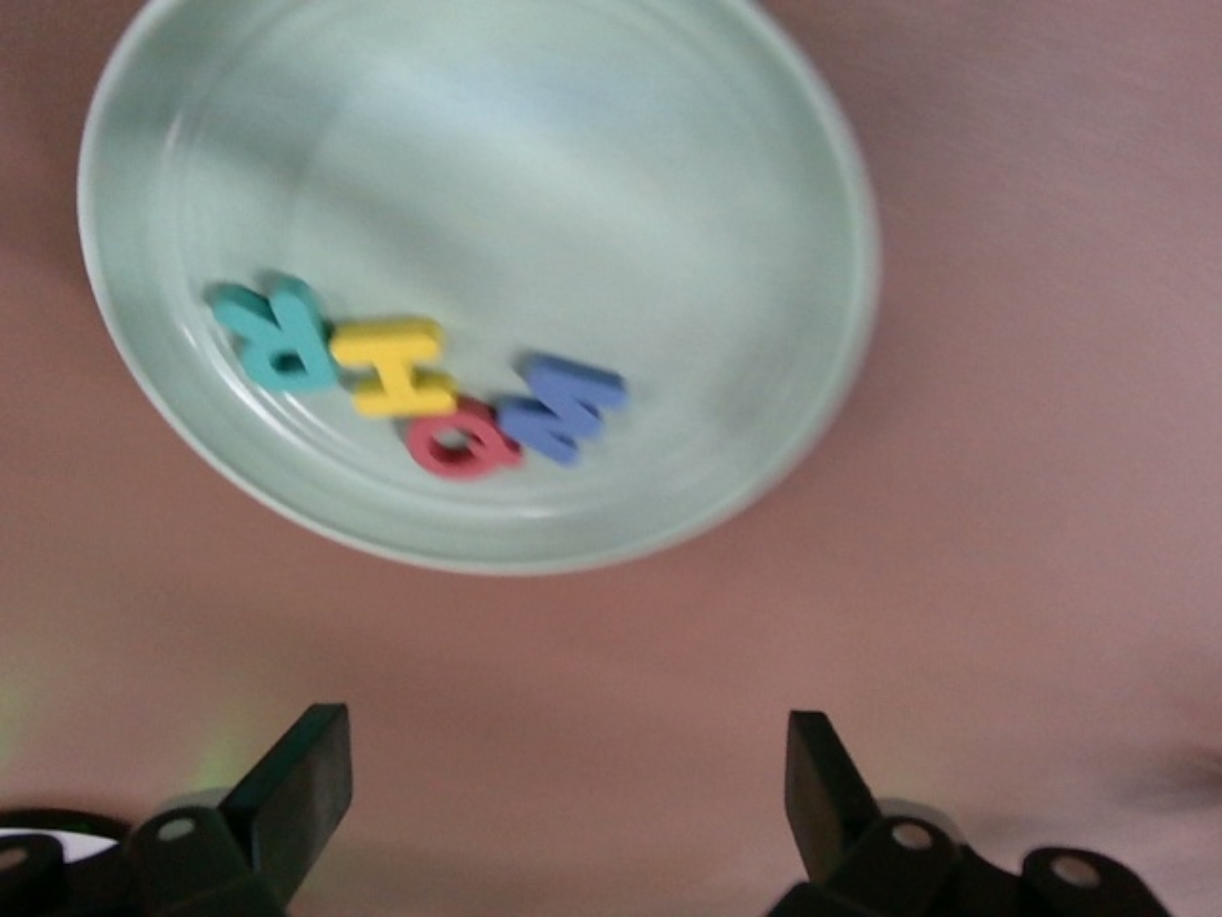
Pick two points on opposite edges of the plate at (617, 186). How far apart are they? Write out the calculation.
Real size ≈ 19.4 cm
Edges: (94, 286), (875, 286)
Apparent size = 875 - 94 = 781 px
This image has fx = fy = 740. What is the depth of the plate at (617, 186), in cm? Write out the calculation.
Depth = focal length × real size / apparent size = 740 × 19.4 / 781 = 18.4 cm
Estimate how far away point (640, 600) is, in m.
0.33
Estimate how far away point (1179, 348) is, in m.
0.25
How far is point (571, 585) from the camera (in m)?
0.32
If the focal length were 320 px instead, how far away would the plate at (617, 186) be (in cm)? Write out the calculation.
Depth = focal length × real size / apparent size = 320 × 19.4 / 781 = 7.9 cm
